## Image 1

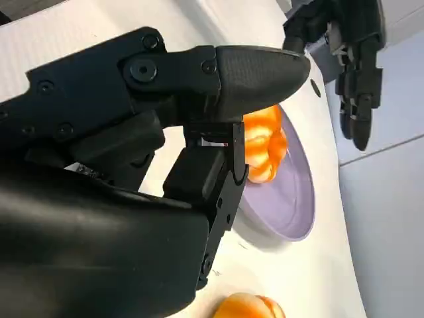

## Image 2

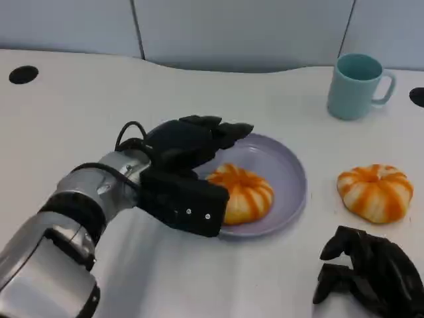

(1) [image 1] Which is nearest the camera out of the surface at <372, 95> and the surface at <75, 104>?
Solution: The surface at <75, 104>
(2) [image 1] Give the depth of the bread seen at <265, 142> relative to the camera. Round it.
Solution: About 10 inches
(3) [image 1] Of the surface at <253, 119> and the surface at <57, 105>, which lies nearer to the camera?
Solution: The surface at <57, 105>
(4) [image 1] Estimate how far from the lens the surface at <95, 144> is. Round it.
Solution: About 3 inches
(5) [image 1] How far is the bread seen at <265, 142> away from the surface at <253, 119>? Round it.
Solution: About 1 inch
